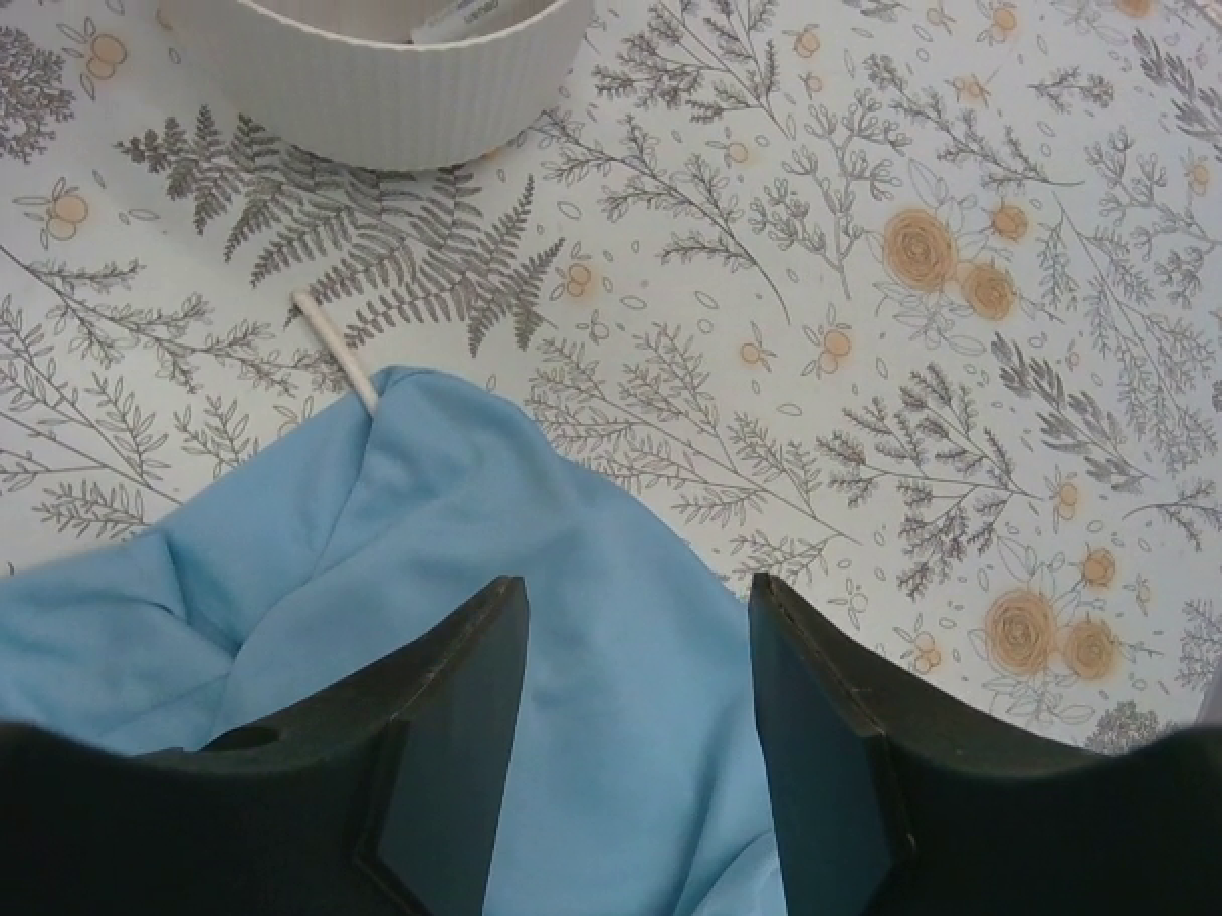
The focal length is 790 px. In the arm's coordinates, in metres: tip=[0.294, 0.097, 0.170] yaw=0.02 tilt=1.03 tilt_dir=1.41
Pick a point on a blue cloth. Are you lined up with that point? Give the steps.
Blue cloth: pixel (318, 557)
Going straight down, the gripper lands at: (525, 594)
Gap right in the image ~ -0.073 m
Gap up in the image ~ 0.012 m
Image right, in the arm's axes = (cos(yaw), sin(yaw)) = (cos(0.02), sin(0.02)) = (1.000, 0.020)
Image up, in the arm's axes = (-sin(yaw), cos(yaw)) = (-0.020, 1.000)
Move = gap right * image right + gap up * image up = -0.073 * (1.000, 0.020) + 0.012 * (-0.020, 1.000) = (-0.073, 0.011) m
Goal = tip + move = (0.294, 0.097) + (-0.073, 0.011) = (0.221, 0.108) m
Length of the move = sqrt((-0.073)**2 + 0.011**2) = 0.074 m
Lined up (within 0.02 m)? 0.074 >= 0.02, so no
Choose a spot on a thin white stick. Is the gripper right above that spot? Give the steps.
Thin white stick: pixel (306, 302)
Going straight down, the gripper lands at: (525, 594)
Gap right in the image ~ -0.081 m
Gap up in the image ~ 0.103 m
Image right, in the arm's axes = (cos(yaw), sin(yaw)) = (cos(0.02), sin(0.02)) = (1.000, 0.020)
Image up, in the arm's axes = (-sin(yaw), cos(yaw)) = (-0.020, 1.000)
Move = gap right * image right + gap up * image up = -0.081 * (1.000, 0.020) + 0.103 * (-0.020, 1.000) = (-0.083, 0.101) m
Goal = tip + move = (0.294, 0.097) + (-0.083, 0.101) = (0.211, 0.198) m
Length of the move = sqrt((-0.083)**2 + 0.101**2) = 0.131 m
Lined up (within 0.02 m)? 0.131 >= 0.02, so no
